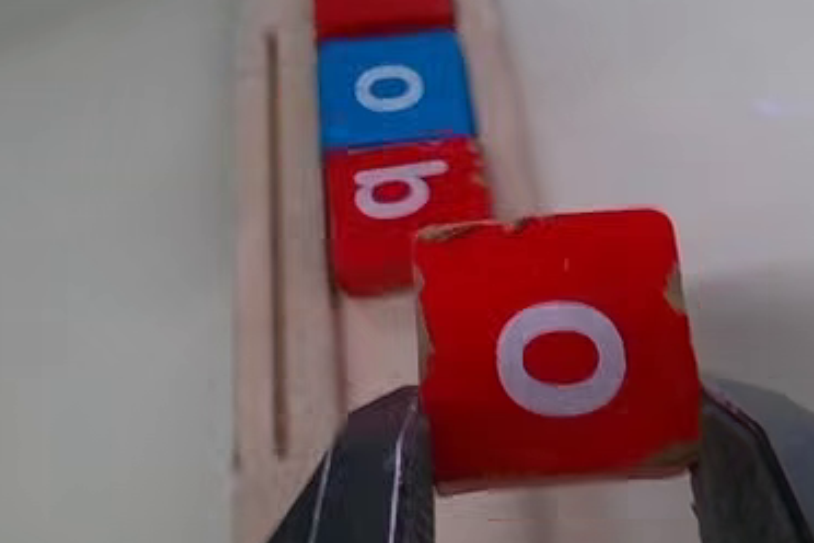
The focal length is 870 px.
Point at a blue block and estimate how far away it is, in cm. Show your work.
Location: (388, 90)
Edge pixels: (319, 96), (467, 81)
Apparent size = sqrt((467 - 319)^2 + (96 - 81)^2) = 149 px
Actual size: about 3.2 cm
Distance = focal length * actual size / apparent size = 870 * 3.2 / 149 = 18.7 cm
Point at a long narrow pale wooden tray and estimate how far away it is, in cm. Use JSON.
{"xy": [320, 353], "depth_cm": 15.6}
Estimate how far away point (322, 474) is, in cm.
7.5
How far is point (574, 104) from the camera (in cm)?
18.6
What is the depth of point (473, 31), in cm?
19.6
